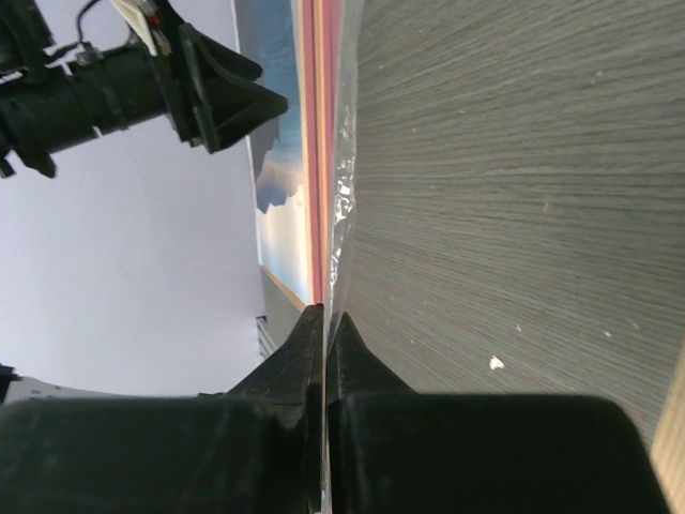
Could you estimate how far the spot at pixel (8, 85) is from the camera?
about 31.8 centimeters

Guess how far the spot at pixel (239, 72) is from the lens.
about 42.9 centimeters

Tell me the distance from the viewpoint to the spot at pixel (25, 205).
about 69.9 centimeters

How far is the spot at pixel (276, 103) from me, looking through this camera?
about 40.5 centimeters

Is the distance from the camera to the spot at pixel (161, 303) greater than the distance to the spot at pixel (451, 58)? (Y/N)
Y

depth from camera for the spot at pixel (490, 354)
about 22.4 centimeters

